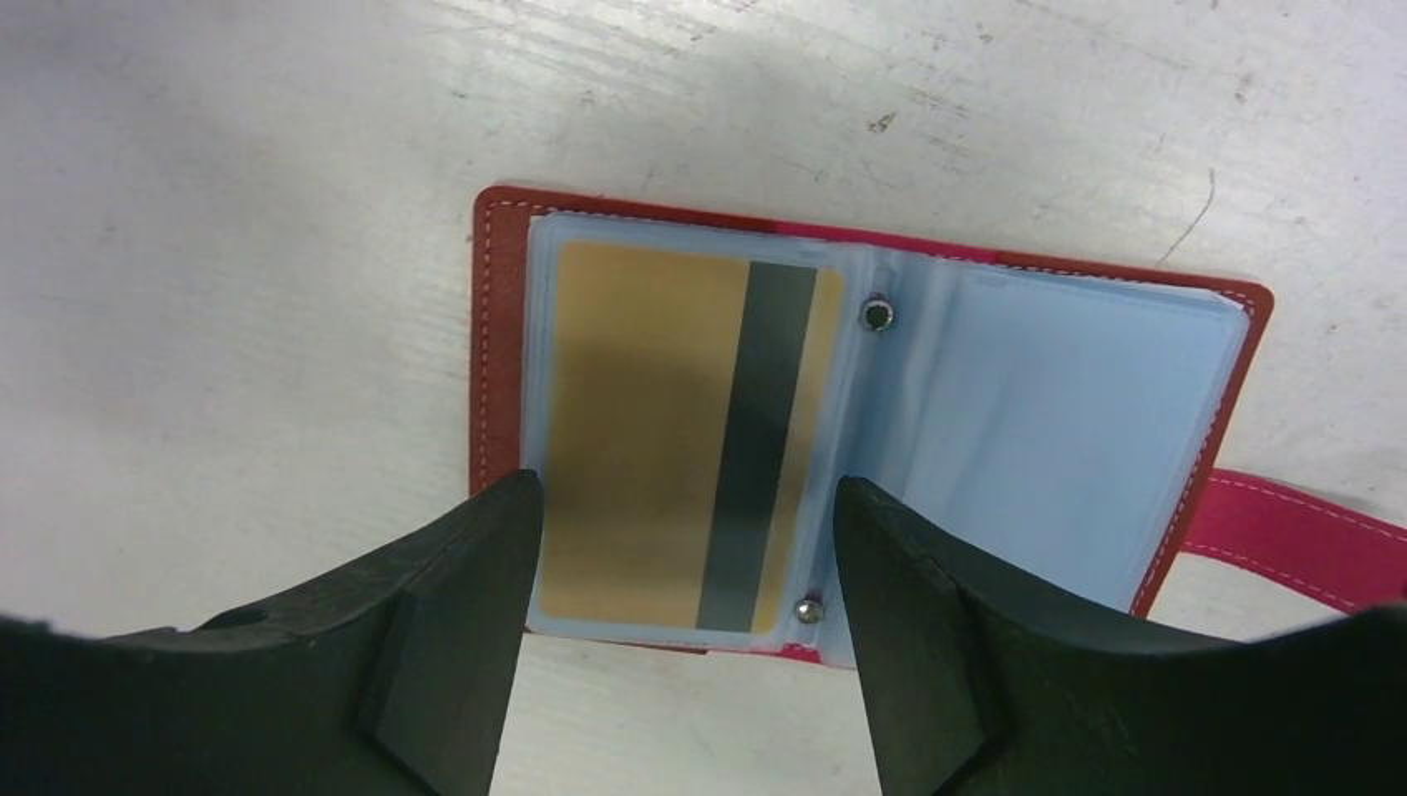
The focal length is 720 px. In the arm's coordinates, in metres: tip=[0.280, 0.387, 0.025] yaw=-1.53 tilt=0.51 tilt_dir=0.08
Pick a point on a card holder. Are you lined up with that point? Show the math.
Card holder: pixel (754, 364)
Where the gripper would land: (683, 477)
Error right in the picture: about 0.014 m
Error up in the picture: about 0.024 m
Picture right, in the arm's axes = (cos(yaw), sin(yaw)) = (cos(-1.53), sin(-1.53)) = (0.041, -0.999)
Picture up, in the arm's axes = (-sin(yaw), cos(yaw)) = (0.999, 0.041)
Move = error right * picture right + error up * picture up = 0.014 * (0.041, -0.999) + 0.024 * (0.999, 0.041) = (0.025, -0.013) m
New position = tip + move = (0.280, 0.387) + (0.025, -0.013) = (0.305, 0.374) m
Length of the move = sqrt(0.025^2 + (-0.013)^2) = 0.028 m
Lined up (within 0.02 m)? 0.028 >= 0.02, so no
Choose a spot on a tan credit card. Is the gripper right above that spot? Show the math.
Tan credit card: pixel (691, 335)
Where the gripper would land: (683, 477)
Error right in the picture: about 0.001 m
Error up in the picture: about 0.031 m
Picture right, in the arm's axes = (cos(yaw), sin(yaw)) = (cos(-1.53), sin(-1.53)) = (0.041, -0.999)
Picture up, in the arm's axes = (-sin(yaw), cos(yaw)) = (0.999, 0.041)
Move = error right * picture right + error up * picture up = 0.001 * (0.041, -0.999) + 0.031 * (0.999, 0.041) = (0.031, 0.000) m
New position = tip + move = (0.280, 0.387) + (0.031, 0.000) = (0.311, 0.387) m
Length of the move = sqrt(0.031^2 + 0.000^2) = 0.031 m
Lined up (within 0.02 m)? 0.031 >= 0.02, so no
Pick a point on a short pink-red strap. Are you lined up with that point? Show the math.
Short pink-red strap: pixel (1268, 529)
Where the gripper would land: (683, 477)
Error right in the picture: about 0.133 m
Error up in the picture: about -0.016 m
Picture right, in the arm's axes = (cos(yaw), sin(yaw)) = (cos(-1.53), sin(-1.53)) = (0.041, -0.999)
Picture up, in the arm's axes = (-sin(yaw), cos(yaw)) = (0.999, 0.041)
Move = error right * picture right + error up * picture up = 0.133 * (0.041, -0.999) + (-0.016) * (0.999, 0.041) = (-0.011, -0.134) m
New position = tip + move = (0.280, 0.387) + (-0.011, -0.134) = (0.269, 0.253) m
Length of the move = sqrt((-0.011)^2 + (-0.134)^2) = 0.134 m
Lined up (within 0.02 m)? 0.134 >= 0.02, so no
